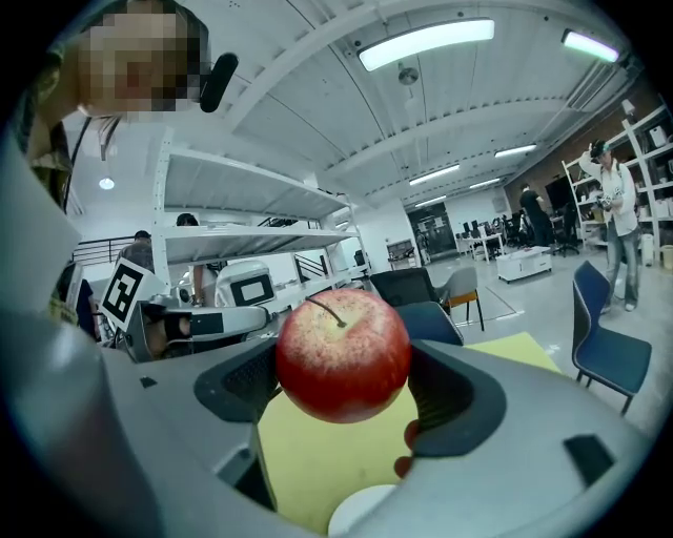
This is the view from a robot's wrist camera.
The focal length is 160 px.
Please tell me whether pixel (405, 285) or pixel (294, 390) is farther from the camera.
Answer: pixel (405, 285)
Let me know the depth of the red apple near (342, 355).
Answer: 63 millimetres
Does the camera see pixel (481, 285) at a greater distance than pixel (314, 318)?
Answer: yes
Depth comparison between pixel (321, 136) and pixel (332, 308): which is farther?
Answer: pixel (321, 136)
